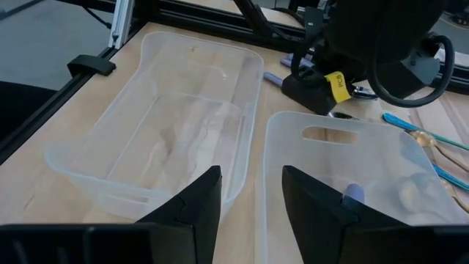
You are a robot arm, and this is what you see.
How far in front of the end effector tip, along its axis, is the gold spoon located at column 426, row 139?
~8.9 inches
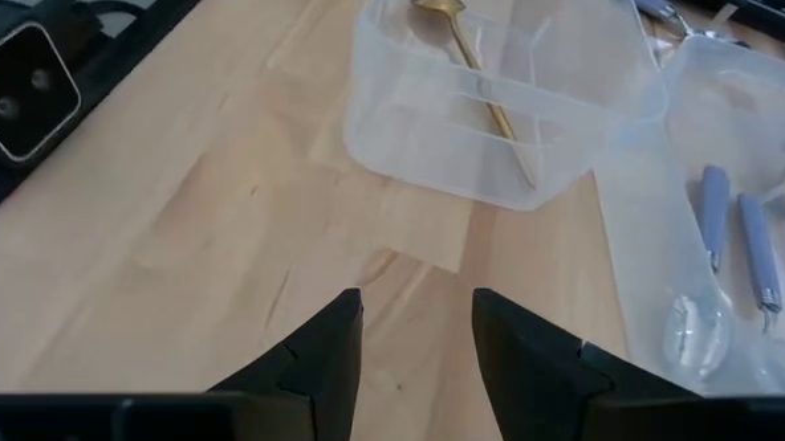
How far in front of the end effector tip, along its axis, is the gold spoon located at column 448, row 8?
~9.8 inches
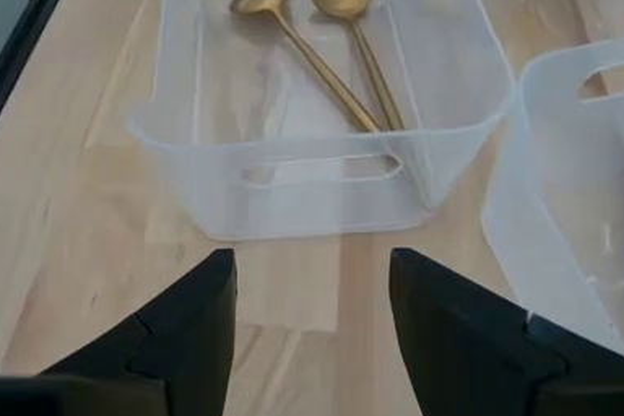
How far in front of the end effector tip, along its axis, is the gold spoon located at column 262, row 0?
~9.6 inches
